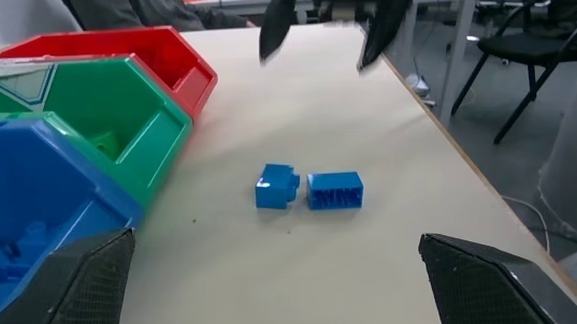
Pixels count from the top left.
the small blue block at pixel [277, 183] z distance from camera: 27.5 centimeters
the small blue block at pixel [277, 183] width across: 2.9 centimeters
